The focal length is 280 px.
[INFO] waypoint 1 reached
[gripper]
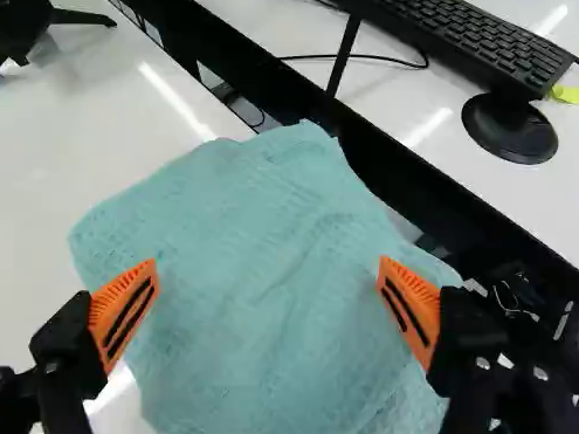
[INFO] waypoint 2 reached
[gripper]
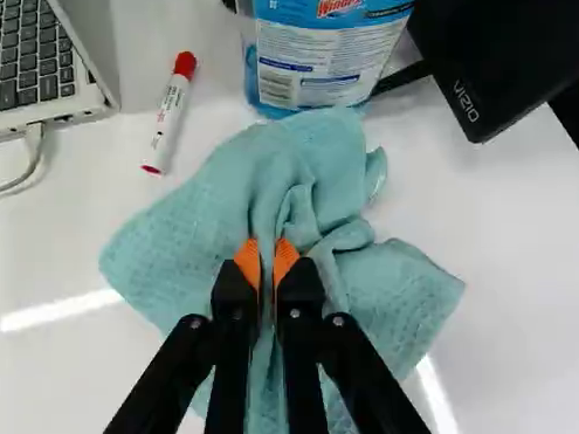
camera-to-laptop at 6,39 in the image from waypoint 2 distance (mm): 228
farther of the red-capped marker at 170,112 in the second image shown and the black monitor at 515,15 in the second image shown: red-capped marker
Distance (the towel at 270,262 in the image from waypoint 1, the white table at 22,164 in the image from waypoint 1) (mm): 249
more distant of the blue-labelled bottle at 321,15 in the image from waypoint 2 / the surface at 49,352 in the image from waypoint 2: surface at 49,352 in the image from waypoint 2
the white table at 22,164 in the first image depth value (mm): 234
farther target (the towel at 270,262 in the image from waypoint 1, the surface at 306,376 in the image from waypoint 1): towel at 270,262 in the image from waypoint 1
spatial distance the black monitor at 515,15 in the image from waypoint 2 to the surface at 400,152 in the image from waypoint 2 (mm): 113
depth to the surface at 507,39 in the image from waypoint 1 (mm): 306
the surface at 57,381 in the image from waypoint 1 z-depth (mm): 95
